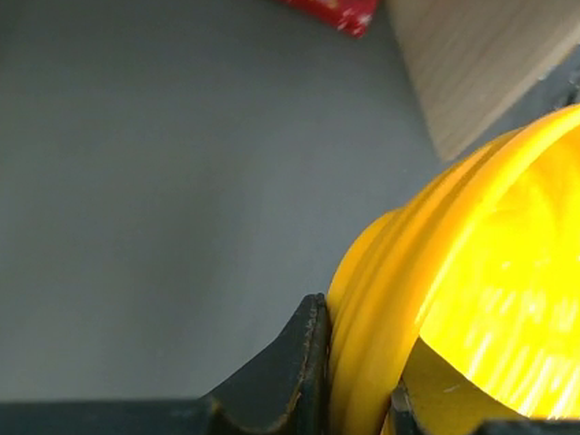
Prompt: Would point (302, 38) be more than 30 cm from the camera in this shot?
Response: Yes

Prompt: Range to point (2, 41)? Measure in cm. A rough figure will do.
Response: 41

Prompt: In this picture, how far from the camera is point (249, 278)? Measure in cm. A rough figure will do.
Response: 38

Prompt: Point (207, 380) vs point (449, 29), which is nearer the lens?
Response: point (207, 380)

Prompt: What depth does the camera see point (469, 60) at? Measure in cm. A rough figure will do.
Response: 41

